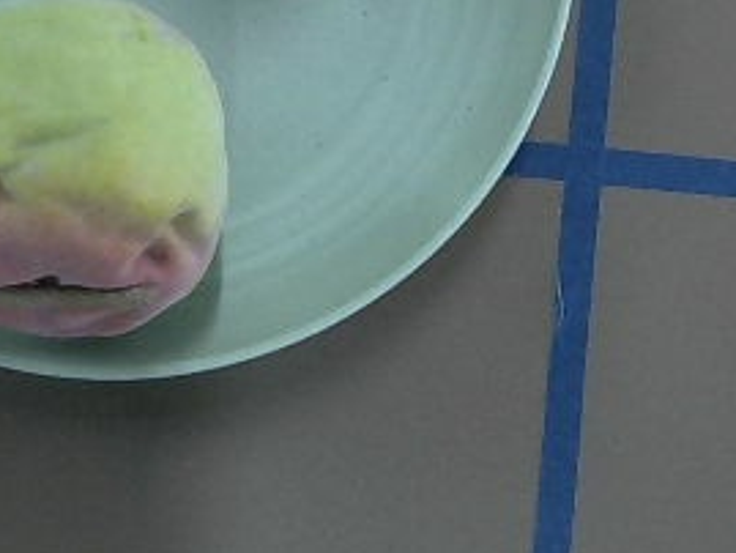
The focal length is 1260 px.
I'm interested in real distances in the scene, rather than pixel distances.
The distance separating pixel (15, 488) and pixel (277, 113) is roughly 12.1 centimetres.
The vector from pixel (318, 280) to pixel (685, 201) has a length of 10.6 centimetres.
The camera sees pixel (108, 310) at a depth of 28.0 centimetres.
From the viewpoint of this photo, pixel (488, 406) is 35.0 centimetres away.
